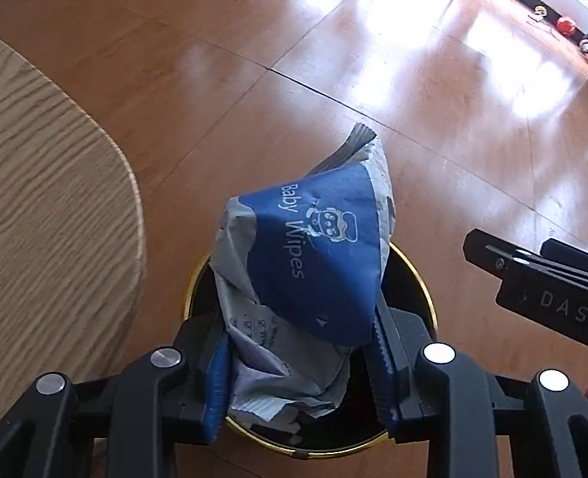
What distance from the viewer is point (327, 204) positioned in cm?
9.4

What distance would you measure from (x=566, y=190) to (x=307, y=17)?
3.284ft

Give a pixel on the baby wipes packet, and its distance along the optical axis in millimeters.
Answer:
(315, 257), 88 millimeters

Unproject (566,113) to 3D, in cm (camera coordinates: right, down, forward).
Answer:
(116.8, -49.2, 129.6)

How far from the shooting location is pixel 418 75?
3.520 ft

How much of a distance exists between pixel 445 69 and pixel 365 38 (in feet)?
0.971

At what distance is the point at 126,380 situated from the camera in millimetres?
70

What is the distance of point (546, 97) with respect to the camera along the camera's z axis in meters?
1.307

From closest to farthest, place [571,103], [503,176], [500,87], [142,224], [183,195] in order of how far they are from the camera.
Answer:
[142,224] < [183,195] < [503,176] < [500,87] < [571,103]

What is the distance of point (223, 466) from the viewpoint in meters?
0.458

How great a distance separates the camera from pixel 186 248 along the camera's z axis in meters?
0.613

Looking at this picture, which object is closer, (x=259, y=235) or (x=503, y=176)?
(x=259, y=235)

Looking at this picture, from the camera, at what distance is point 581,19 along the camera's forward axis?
1.990 m

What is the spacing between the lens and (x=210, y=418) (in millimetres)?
70

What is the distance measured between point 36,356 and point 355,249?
111mm

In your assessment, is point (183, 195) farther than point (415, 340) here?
Yes

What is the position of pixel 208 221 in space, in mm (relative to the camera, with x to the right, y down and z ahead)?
(-144, -27, 648)

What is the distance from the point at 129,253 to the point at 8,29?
115.0 centimetres
